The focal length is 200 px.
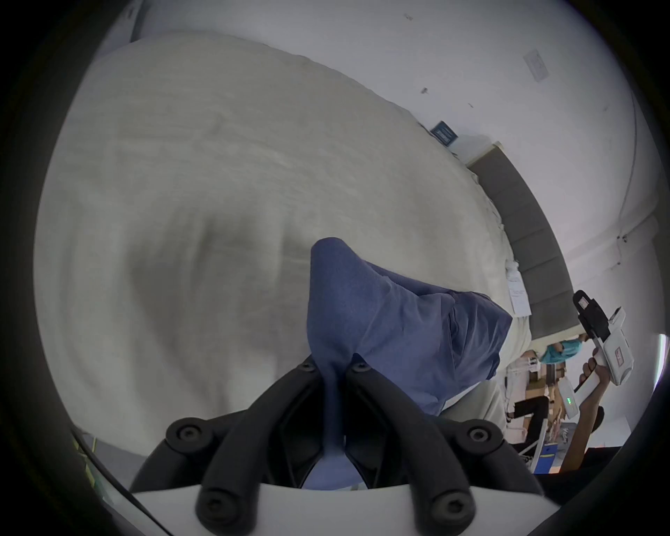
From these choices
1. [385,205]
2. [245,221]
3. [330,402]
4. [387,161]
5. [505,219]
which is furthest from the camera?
[505,219]

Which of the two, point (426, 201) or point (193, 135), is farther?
point (426, 201)

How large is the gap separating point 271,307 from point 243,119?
24.5cm

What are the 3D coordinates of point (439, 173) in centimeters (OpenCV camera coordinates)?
(33.0, -30.1, 52.6)

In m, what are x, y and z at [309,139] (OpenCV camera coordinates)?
(-0.038, -0.186, 0.244)

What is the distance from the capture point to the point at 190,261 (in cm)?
12.5

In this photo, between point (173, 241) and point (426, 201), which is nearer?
point (173, 241)

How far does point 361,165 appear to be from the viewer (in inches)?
11.32

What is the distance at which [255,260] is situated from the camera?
155 mm

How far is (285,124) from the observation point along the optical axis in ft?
0.76

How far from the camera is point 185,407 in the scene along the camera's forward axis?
0.09 meters

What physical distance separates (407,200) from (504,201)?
979 mm

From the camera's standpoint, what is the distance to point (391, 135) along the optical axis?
432mm

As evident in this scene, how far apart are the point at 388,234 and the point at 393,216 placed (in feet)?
0.13

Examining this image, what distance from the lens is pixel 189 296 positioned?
0.384ft

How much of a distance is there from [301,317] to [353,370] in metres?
0.09

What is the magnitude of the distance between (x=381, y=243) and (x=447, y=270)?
0.18 metres

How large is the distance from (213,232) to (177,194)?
0.05 m

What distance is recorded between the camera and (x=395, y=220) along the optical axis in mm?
284

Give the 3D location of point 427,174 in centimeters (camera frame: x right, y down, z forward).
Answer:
(24.2, -24.8, 44.8)

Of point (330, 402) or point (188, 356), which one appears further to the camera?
point (188, 356)

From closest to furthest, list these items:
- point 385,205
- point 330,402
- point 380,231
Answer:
point 330,402 < point 380,231 < point 385,205

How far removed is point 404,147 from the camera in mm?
444
